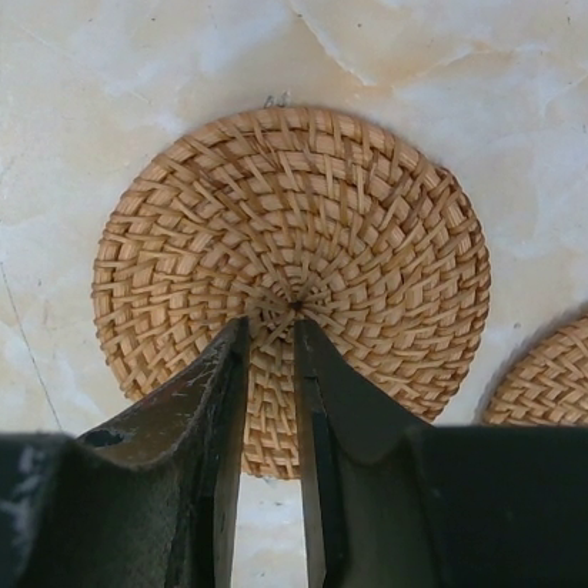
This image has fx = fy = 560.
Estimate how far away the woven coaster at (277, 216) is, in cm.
15.2
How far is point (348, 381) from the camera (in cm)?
9.7
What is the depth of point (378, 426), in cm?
7.7
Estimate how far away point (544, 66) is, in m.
0.138
